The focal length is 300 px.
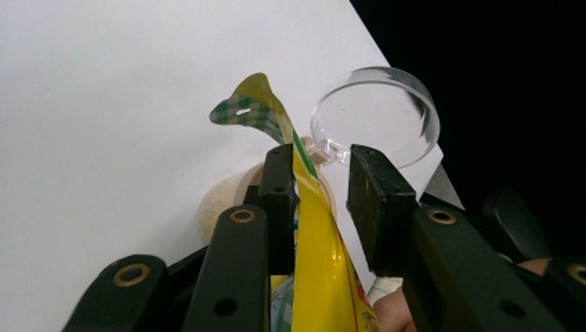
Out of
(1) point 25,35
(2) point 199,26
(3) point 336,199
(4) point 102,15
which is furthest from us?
(3) point 336,199

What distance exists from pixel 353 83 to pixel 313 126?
0.04 m

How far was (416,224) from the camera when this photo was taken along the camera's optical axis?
0.07 m

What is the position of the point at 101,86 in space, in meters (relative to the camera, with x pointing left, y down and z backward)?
(0.154, -0.064, -0.239)

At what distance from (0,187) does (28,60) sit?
9.3 centimetres

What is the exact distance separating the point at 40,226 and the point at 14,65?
0.376 ft

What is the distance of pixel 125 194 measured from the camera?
0.767 feet

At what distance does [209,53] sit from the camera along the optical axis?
11.80 inches

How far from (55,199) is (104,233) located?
3.9cm

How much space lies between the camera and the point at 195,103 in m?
0.28

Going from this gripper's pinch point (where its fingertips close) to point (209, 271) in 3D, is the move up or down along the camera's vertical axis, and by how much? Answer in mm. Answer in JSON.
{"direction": "down", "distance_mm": 18}

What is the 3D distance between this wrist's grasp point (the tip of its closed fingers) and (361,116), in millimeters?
101

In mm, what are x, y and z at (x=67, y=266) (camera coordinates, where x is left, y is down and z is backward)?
(156, 69, -205)

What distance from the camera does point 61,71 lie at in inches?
8.87

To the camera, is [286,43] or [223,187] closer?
[223,187]

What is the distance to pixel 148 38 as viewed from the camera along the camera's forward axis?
0.878ft

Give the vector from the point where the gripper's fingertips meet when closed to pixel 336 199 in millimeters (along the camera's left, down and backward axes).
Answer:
(-42, 38, -247)

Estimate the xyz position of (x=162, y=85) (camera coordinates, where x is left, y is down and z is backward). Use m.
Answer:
(0.117, -0.072, -0.267)

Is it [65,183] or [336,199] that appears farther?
[336,199]

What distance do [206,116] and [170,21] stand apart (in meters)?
0.10

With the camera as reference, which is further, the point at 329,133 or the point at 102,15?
the point at 102,15

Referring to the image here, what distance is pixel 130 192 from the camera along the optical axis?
236 millimetres

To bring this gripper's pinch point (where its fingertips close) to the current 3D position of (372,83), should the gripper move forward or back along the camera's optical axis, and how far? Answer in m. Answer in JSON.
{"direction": "forward", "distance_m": 0.057}

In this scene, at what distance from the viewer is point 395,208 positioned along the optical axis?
0.255ft

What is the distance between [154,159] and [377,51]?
367 millimetres

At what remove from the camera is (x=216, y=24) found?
12.21 inches

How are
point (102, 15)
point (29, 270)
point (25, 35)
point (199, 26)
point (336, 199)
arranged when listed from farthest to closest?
point (336, 199), point (199, 26), point (102, 15), point (25, 35), point (29, 270)
